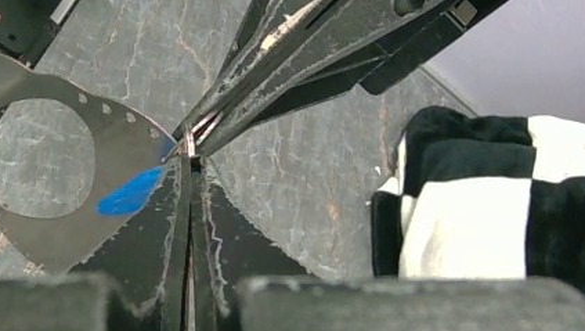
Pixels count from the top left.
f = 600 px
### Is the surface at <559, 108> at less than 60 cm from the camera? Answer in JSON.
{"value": false}

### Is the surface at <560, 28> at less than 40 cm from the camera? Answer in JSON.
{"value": false}

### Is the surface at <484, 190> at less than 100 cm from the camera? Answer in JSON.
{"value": true}

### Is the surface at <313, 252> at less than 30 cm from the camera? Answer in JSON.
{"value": false}

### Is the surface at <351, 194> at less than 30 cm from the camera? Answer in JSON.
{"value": false}

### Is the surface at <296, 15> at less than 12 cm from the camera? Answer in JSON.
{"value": false}

